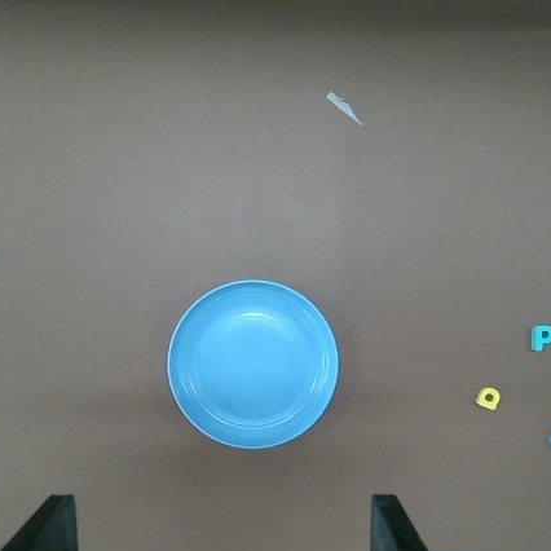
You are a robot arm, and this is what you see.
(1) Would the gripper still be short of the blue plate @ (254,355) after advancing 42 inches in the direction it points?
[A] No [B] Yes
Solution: [A] No
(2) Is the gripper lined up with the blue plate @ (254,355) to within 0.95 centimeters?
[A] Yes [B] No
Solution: [B] No
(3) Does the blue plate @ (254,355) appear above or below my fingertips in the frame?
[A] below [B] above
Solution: [B] above
